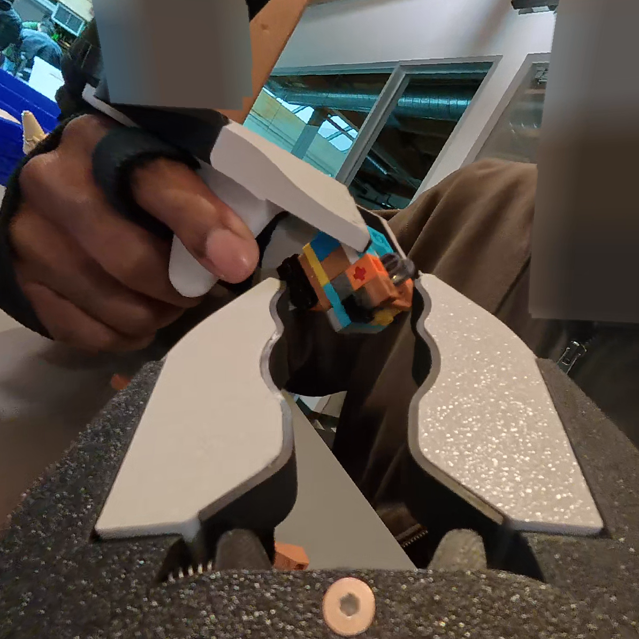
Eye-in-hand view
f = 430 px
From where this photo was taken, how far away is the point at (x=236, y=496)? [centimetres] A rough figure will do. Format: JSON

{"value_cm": 7}

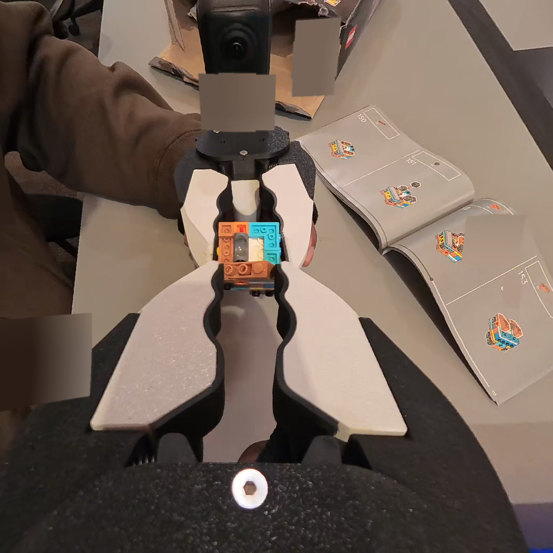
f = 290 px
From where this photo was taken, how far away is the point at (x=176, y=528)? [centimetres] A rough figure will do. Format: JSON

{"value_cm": 4}

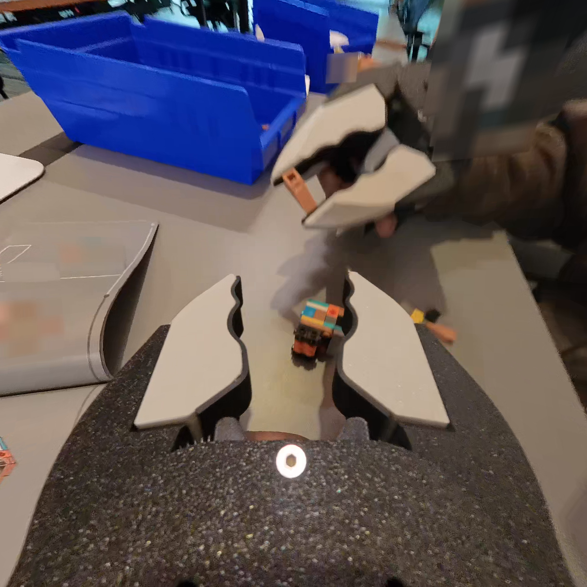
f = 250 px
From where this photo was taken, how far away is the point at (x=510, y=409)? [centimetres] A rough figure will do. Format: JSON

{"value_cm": 18}

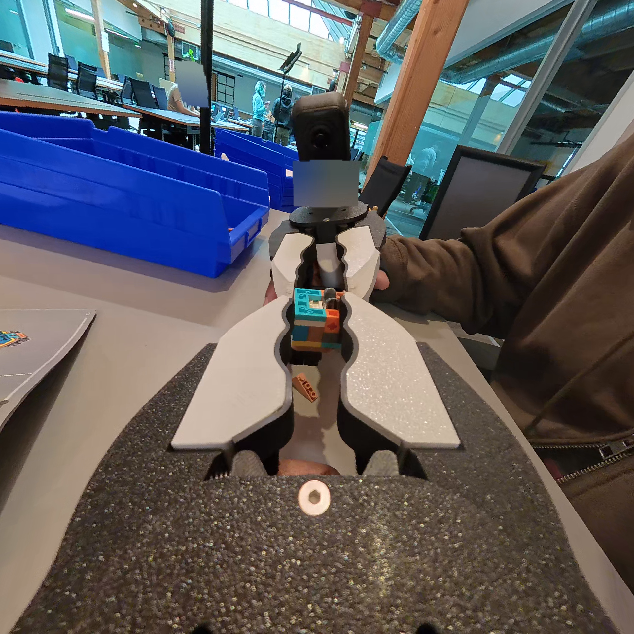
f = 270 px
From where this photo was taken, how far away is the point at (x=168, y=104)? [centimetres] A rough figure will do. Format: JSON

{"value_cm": 416}

